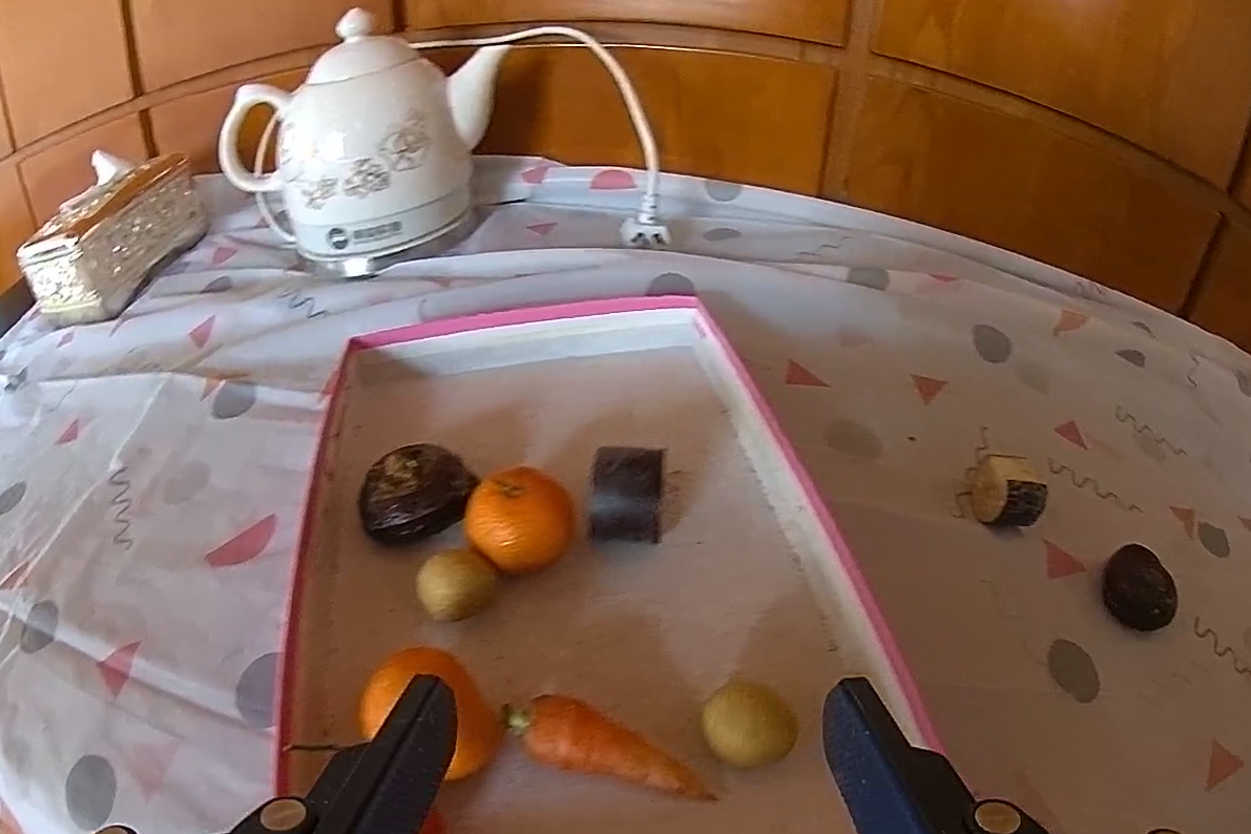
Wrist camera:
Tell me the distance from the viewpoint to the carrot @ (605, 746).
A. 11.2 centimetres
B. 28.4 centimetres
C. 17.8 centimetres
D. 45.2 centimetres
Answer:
C
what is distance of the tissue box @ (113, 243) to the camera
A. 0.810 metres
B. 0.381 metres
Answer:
B
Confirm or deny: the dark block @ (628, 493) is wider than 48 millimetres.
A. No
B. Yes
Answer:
A
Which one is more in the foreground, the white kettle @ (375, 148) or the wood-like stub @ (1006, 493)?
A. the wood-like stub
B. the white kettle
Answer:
A
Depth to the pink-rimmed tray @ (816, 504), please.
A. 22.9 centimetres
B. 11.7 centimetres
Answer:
A
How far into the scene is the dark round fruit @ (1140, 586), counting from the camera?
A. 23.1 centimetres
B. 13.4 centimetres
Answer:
A
